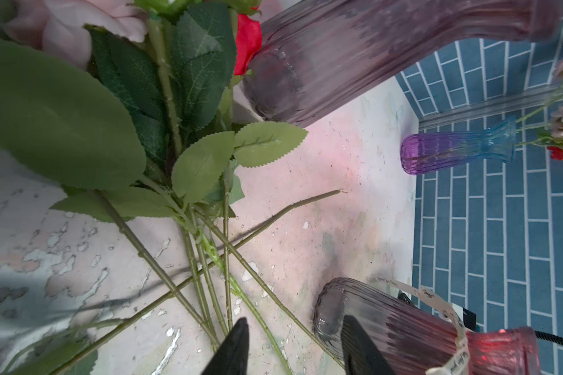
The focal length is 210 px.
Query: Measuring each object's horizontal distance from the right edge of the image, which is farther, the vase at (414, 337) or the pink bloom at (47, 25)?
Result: The pink bloom.
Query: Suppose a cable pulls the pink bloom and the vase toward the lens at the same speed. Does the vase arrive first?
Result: No.
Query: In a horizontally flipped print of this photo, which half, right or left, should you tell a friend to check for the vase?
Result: Left.
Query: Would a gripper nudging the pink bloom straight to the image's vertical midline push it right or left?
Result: Right.
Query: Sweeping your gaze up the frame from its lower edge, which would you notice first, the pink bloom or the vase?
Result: The vase.
